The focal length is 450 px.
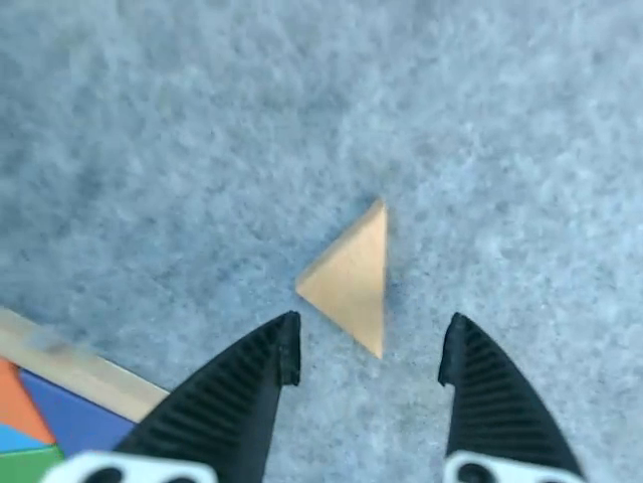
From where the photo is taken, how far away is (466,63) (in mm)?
108

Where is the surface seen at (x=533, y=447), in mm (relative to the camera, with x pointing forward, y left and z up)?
(79, -35, -36)

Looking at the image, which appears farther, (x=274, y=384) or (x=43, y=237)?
(x=43, y=237)

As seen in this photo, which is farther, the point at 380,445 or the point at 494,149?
the point at 380,445

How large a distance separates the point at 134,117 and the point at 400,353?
102 mm

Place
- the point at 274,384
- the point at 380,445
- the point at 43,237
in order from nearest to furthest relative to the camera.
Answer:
the point at 274,384
the point at 43,237
the point at 380,445

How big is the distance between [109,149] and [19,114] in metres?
0.023

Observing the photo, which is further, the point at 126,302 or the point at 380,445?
the point at 380,445

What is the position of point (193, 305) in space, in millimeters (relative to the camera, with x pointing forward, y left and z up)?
(138, 43, -19)

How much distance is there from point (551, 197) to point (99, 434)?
157mm

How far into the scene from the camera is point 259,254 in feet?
0.428

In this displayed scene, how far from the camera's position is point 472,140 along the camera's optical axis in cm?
11.6

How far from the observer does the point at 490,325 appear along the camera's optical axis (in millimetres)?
139

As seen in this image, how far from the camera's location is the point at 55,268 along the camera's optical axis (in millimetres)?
133

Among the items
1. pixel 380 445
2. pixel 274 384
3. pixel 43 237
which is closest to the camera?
pixel 274 384

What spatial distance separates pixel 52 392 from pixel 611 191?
174 mm

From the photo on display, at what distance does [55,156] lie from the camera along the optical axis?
0.120 m

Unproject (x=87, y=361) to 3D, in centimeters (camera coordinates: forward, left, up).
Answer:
(14.3, 7.7, -3.8)

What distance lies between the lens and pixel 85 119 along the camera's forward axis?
115 millimetres

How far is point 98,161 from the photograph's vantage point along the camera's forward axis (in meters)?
0.120

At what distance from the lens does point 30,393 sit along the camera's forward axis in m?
0.143

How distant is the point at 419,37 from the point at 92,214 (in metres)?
0.097

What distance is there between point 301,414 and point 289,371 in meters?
0.050
